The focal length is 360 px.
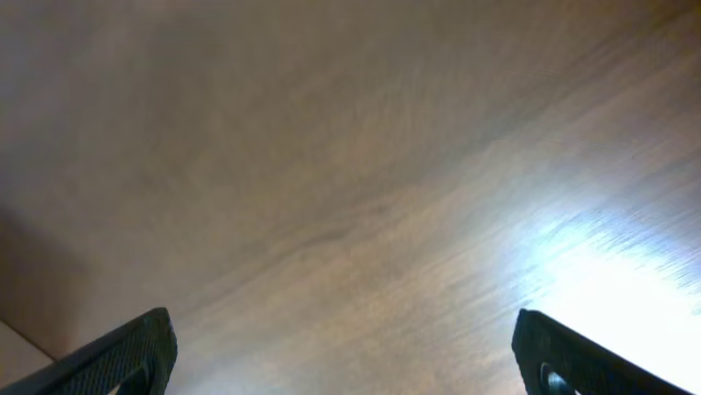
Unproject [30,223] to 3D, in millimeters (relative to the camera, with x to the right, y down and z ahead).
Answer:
(-353, 29, 386)

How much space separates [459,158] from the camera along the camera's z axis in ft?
1.100

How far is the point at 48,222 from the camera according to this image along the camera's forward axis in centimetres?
38.4

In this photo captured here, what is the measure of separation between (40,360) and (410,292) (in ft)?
1.418

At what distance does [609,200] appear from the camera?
12.90 inches

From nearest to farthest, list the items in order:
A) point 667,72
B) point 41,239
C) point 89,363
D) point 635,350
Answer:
point 89,363
point 667,72
point 635,350
point 41,239

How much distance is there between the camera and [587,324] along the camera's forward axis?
0.343m

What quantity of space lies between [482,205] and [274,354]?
0.867 feet

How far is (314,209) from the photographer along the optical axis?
354 mm

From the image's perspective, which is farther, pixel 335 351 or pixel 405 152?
pixel 335 351

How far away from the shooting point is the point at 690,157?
0.317m

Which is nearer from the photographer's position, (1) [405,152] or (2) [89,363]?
(2) [89,363]

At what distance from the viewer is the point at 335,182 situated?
34.9 cm

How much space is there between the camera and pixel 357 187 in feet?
1.140

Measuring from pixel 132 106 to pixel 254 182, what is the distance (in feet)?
0.485

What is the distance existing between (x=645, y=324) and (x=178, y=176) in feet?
1.571

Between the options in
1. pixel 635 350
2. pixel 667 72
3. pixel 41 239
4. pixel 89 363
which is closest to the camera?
pixel 89 363

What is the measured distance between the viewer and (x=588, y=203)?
32.9 cm

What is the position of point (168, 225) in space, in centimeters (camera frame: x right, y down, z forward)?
(-19.1, 2.9, 37.1)

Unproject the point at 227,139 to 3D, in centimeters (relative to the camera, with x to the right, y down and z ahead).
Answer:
(-12.2, -5.8, 35.3)

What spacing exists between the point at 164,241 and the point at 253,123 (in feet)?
0.519

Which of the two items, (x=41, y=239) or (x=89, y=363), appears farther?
(x=41, y=239)

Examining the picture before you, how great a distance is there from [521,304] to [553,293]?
0.031m
